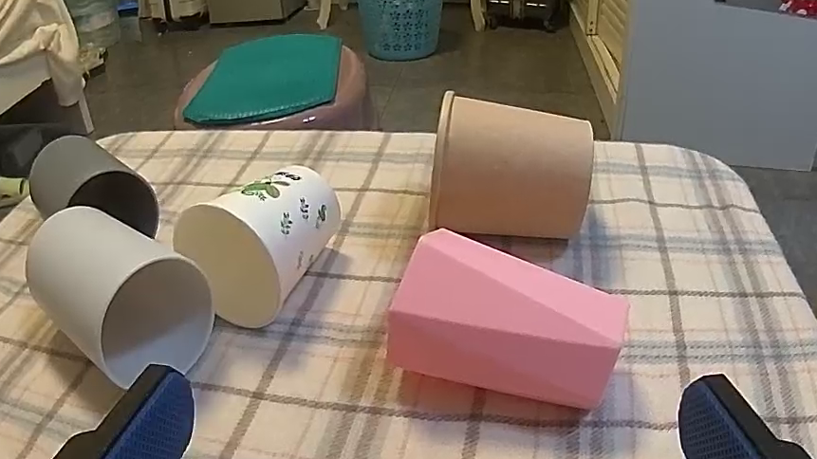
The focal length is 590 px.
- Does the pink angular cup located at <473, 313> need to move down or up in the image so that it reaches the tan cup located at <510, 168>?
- Up
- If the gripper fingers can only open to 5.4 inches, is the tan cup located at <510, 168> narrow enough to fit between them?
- Yes
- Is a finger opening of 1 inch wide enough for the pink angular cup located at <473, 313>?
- No
